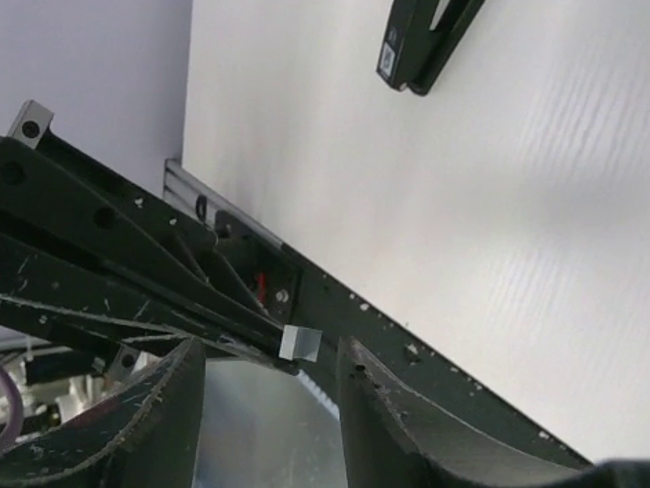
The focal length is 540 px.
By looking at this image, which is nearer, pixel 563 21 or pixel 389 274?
pixel 563 21

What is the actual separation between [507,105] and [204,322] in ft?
0.87

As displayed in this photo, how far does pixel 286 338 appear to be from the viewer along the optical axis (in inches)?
6.74

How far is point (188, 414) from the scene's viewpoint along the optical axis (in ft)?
0.36

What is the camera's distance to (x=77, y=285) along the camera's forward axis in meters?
0.17

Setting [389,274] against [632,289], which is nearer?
[632,289]

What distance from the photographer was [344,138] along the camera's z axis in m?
0.50

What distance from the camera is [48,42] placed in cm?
70.8

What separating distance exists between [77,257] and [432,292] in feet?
0.97

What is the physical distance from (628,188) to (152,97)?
2.270 ft

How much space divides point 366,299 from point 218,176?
31.6 cm

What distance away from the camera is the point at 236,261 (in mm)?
607

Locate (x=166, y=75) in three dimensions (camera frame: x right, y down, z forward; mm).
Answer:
(-240, -254, 813)

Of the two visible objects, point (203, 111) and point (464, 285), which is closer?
point (464, 285)

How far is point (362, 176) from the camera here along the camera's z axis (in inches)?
18.88

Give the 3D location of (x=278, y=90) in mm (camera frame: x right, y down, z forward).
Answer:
(-50, -161, 578)

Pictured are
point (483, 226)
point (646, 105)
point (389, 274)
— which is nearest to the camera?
point (646, 105)

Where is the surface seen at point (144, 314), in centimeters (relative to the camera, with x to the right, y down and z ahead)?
(-6.1, 2.4, 17.7)

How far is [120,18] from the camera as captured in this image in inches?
29.40

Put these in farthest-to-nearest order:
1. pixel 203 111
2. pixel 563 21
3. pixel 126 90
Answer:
pixel 126 90
pixel 203 111
pixel 563 21

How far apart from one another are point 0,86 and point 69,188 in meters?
0.65

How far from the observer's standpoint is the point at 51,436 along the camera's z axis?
0.08m
